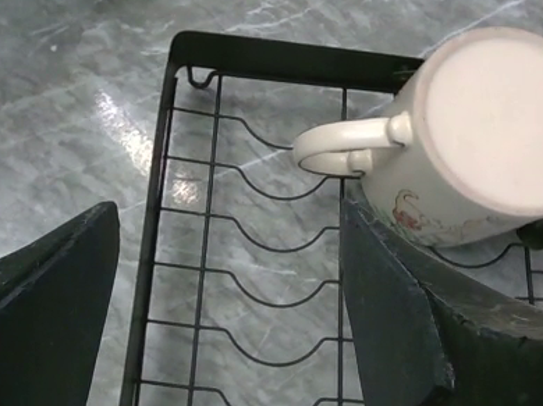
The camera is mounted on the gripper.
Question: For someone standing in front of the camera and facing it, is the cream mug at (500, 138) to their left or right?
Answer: Left.

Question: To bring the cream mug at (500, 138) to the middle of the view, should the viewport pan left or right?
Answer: Right.

